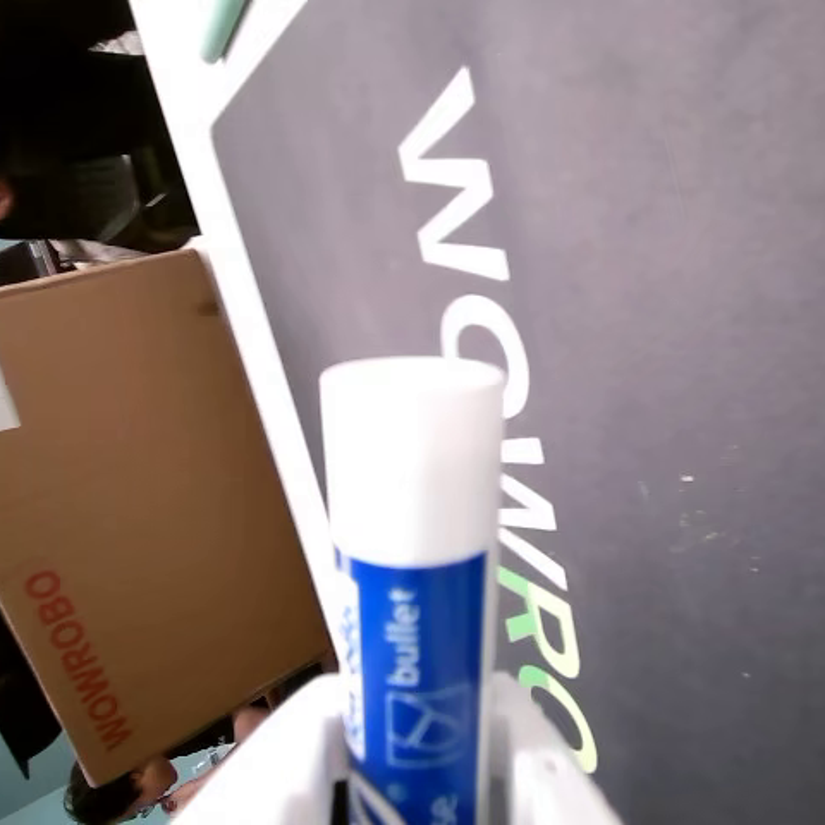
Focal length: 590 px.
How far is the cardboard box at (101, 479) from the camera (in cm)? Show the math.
Physical span ≈ 39.8 cm
Edge pixels: (35, 281), (187, 737)
Apparent span = √((187 − 35)² + (737 − 281)²) = 481 px
Depth = focal length × physical span ÷ apparent span = 590 × 39.8 ÷ 481 = 48.8 cm
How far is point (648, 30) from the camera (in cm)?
10.5
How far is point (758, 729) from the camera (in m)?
0.137
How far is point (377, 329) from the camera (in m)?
0.229
